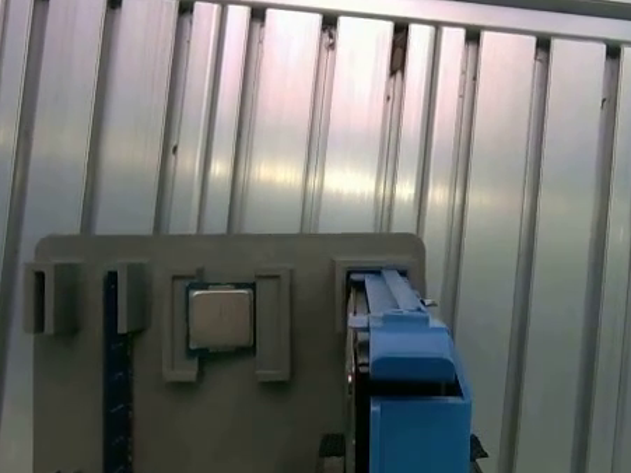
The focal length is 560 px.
- How broad is the small square silver chip at [221, 318]? Measure in inches.
- 1.2 in
- Give the 3D distance separating the thin blue strip at [112, 393] and the bright blue bracket at [409, 442]. Measure in inches.
- 8.2 in
- how far apart the small square silver chip at [221, 318] and the slatted metal table at [588, 182]
Measure in inches.
- 8.3 in
